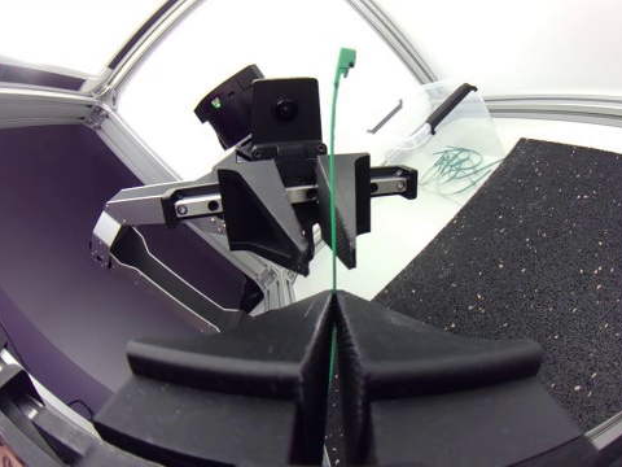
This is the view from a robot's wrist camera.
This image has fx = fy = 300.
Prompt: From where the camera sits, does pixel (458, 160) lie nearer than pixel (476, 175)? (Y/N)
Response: N

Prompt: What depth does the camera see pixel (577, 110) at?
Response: 12.7 in

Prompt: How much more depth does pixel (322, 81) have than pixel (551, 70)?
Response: 14.5 in

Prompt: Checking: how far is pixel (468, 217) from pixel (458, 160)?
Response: 7.9 in

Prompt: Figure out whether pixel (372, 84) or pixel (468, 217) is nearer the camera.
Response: Pixel (468, 217)

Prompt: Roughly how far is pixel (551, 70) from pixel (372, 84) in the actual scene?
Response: 19.3 in

